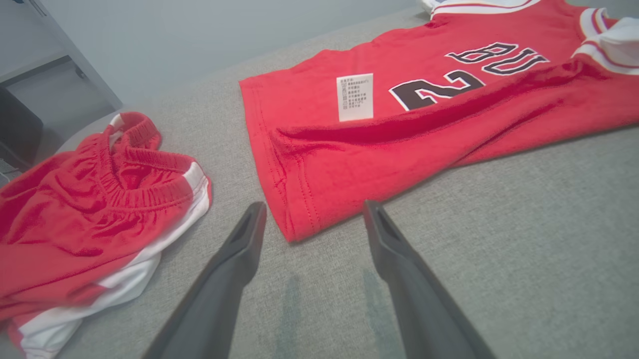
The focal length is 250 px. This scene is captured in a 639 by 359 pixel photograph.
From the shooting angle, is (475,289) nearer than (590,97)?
Yes

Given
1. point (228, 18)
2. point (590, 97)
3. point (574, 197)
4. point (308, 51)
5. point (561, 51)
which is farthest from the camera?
point (228, 18)

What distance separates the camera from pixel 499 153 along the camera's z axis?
0.180 metres

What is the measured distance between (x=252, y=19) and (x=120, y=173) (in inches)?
20.75

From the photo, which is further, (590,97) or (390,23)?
(390,23)

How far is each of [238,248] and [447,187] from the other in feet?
0.496

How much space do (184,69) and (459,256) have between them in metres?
0.707

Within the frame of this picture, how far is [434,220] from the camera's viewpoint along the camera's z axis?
6.46 inches

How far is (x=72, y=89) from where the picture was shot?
1613mm

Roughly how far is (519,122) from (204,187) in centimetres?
25.7

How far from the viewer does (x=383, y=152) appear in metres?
0.194

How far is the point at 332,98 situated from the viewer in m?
0.250

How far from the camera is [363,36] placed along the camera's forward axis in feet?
1.146

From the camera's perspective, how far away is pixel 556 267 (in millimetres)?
143

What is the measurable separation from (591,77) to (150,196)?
372 millimetres

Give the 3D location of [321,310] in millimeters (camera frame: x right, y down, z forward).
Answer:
(1, 80, 145)

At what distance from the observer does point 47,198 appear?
198mm

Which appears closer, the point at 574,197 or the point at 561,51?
the point at 574,197

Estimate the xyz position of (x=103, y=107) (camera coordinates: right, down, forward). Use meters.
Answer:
(-1.227, -0.376, 1.372)

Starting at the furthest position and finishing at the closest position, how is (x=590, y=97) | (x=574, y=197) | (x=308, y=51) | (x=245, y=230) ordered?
1. (x=308, y=51)
2. (x=590, y=97)
3. (x=574, y=197)
4. (x=245, y=230)

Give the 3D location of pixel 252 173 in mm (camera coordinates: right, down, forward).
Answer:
(-56, 0, 211)

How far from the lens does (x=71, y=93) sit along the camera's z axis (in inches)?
62.03

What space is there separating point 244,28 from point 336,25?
0.238 m
